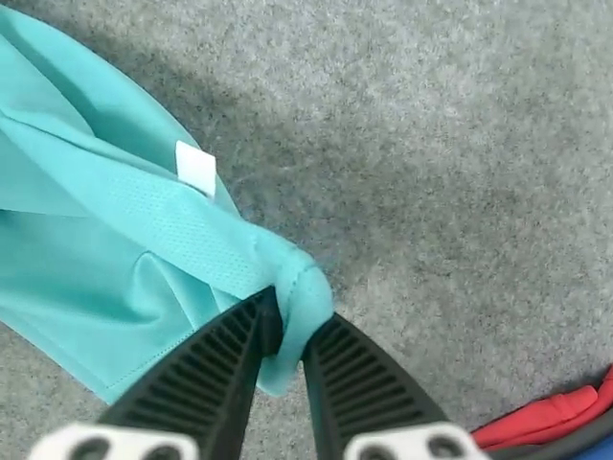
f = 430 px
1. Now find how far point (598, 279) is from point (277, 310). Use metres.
0.247
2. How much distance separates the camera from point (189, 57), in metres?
0.226
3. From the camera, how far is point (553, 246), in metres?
0.271
